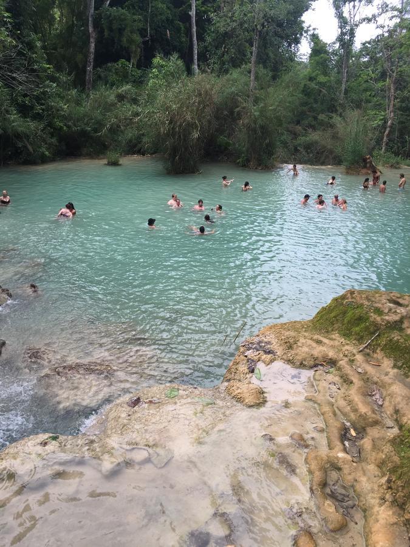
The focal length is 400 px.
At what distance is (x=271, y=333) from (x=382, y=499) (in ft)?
10.9

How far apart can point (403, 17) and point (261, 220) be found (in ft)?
73.3

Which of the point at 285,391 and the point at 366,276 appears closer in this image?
the point at 285,391

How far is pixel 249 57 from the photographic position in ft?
118

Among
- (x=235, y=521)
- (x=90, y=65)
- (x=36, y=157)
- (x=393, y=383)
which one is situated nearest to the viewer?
(x=235, y=521)

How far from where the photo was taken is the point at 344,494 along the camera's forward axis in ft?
10.7

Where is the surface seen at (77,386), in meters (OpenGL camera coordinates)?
(-1.87, -1.65, -5.82)

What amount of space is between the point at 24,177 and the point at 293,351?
2181cm

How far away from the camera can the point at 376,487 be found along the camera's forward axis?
125 inches

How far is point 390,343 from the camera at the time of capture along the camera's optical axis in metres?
4.91

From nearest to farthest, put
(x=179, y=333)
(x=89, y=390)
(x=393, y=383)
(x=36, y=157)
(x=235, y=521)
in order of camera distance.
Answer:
(x=235, y=521)
(x=393, y=383)
(x=89, y=390)
(x=179, y=333)
(x=36, y=157)

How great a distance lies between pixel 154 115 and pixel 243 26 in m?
15.3

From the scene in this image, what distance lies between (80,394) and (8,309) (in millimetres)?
3526

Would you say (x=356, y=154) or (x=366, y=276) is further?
(x=356, y=154)

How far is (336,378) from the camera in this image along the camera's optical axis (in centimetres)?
481

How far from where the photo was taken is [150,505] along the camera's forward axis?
3.28m

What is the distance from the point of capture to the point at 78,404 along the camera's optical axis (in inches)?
215

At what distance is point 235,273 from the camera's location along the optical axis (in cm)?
1037

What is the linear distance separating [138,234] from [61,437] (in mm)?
9603

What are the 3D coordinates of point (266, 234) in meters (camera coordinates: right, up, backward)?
(2.12, 1.36, -13.74)

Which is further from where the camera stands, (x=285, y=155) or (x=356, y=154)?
(x=285, y=155)

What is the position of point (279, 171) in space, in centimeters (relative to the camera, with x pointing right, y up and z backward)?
(508, 697, -2720)

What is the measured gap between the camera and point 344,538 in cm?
291
